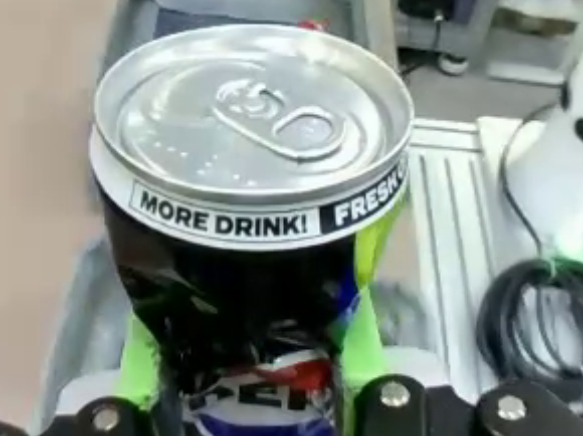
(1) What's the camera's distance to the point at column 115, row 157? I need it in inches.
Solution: Looks like 4.2 in.
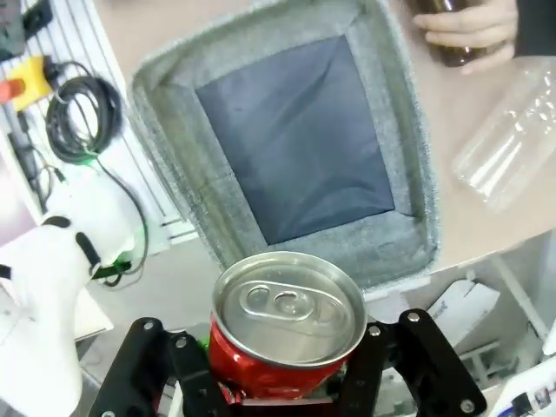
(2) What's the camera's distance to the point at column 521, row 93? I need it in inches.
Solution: Looks like 10.6 in.
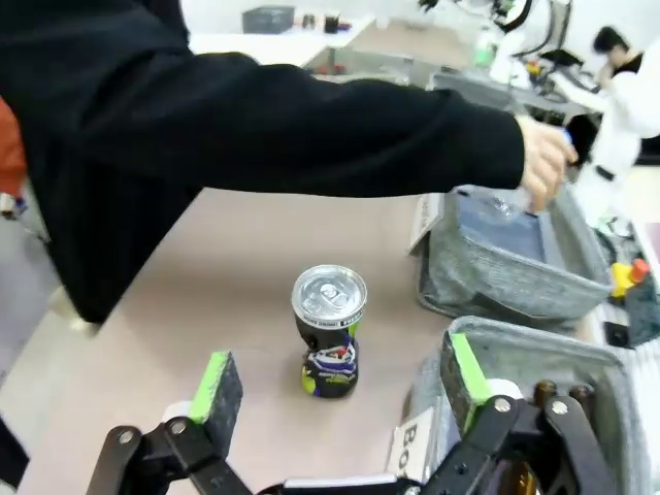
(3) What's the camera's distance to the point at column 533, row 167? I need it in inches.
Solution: Looks like 12.5 in.
